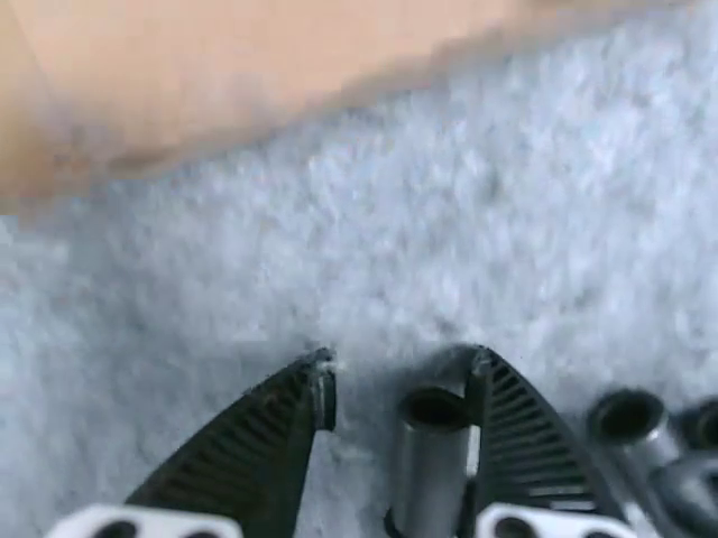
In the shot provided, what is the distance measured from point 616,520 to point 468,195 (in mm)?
65

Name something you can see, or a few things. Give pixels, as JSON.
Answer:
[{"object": "sleeve", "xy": [429, 454]}]

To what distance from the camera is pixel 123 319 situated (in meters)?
0.135

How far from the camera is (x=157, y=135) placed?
115mm

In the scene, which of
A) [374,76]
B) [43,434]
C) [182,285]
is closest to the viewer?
[374,76]

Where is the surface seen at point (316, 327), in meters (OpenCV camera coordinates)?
(-0.014, 0.015, 0.126)

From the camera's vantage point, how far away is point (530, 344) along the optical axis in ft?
0.393

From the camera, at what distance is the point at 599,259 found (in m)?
0.110

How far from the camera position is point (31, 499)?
16.7 centimetres

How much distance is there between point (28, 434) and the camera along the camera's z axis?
15.6 centimetres

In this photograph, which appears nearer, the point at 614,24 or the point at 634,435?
the point at 614,24

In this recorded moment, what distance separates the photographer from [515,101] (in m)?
0.101

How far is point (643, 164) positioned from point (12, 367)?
173mm

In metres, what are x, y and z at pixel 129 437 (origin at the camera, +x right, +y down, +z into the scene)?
(-0.071, 0.049, 0.149)

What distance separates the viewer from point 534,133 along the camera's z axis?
103 millimetres

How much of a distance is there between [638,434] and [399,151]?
0.083 m

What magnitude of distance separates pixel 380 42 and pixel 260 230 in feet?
0.162
